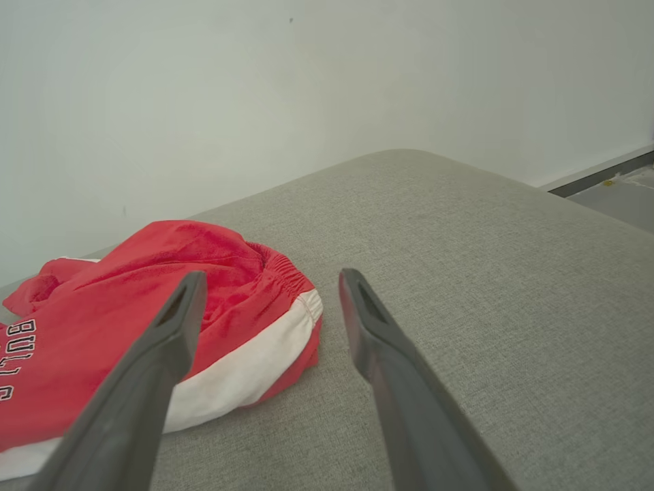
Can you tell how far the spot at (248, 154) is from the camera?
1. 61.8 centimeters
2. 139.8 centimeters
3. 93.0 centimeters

1

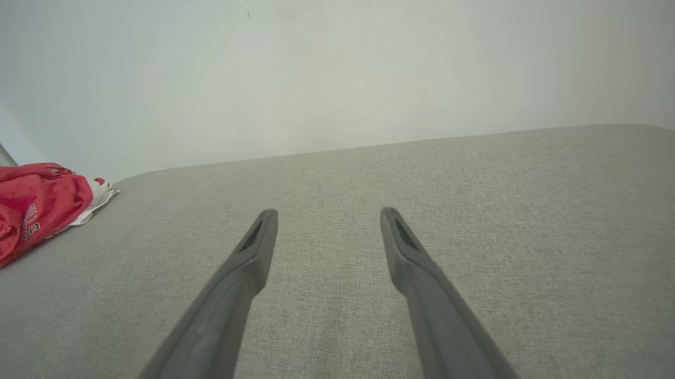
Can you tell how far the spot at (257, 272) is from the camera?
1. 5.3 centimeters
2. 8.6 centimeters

2

